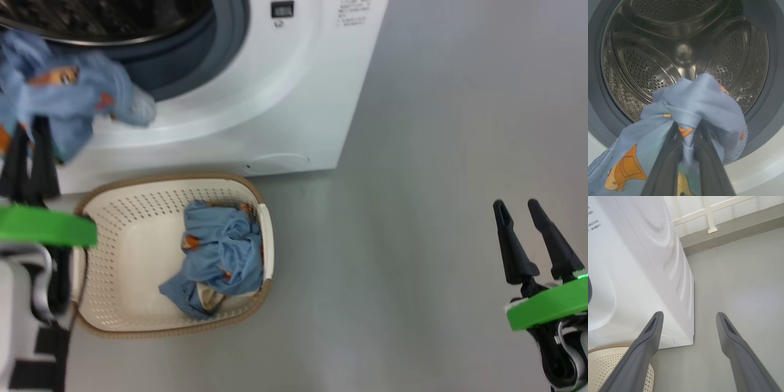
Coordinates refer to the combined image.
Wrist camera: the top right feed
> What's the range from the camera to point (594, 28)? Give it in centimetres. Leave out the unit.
14.4
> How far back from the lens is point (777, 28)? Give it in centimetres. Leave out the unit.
16.3
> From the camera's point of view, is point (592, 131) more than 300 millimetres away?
no
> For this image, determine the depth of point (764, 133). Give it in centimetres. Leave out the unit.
22.2
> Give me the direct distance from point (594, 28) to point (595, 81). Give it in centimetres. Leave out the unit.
6.8
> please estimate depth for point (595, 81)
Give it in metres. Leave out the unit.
0.184
